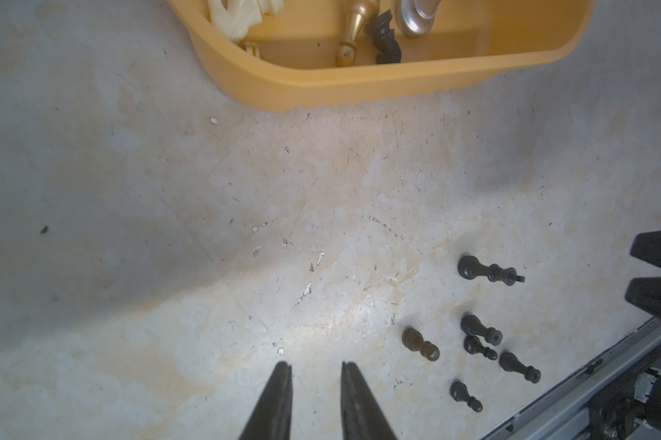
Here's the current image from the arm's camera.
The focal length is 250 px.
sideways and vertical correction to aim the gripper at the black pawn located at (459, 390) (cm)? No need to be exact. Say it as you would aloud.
thirteen centimetres right and thirteen centimetres down
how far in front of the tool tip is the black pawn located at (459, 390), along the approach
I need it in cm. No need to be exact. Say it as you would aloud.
seven centimetres
